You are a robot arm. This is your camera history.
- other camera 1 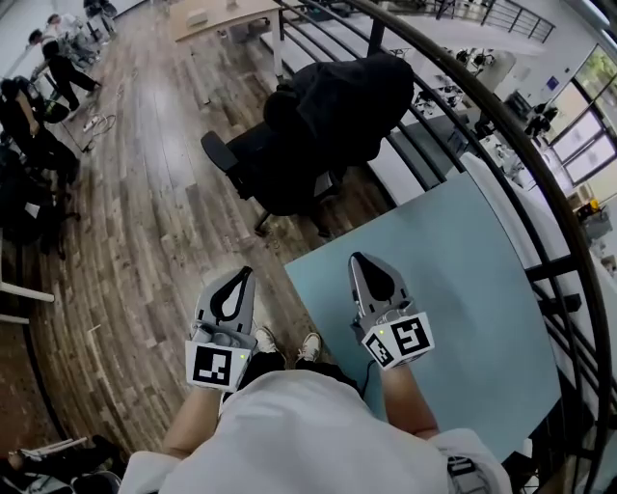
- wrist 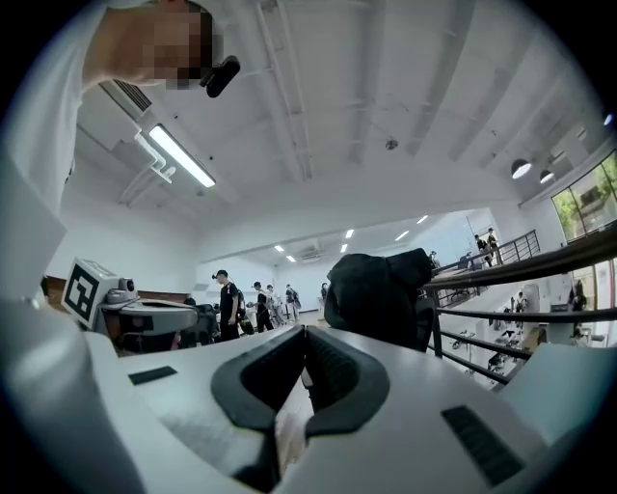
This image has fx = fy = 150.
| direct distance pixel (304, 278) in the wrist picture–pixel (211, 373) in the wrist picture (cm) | 603 |
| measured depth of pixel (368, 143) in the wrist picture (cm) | 235 |
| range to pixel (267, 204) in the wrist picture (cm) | 291 |
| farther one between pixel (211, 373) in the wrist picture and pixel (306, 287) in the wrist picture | pixel (306, 287) in the wrist picture |
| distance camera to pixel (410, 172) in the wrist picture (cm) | 275 |
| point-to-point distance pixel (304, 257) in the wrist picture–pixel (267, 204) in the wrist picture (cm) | 313 |
